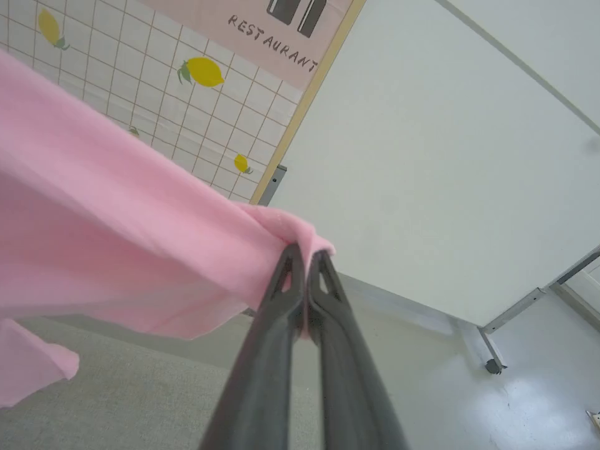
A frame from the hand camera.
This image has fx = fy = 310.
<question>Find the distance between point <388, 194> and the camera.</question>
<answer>947 mm</answer>
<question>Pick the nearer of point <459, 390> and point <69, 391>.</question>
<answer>point <69, 391></answer>
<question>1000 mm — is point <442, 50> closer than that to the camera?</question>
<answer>yes</answer>
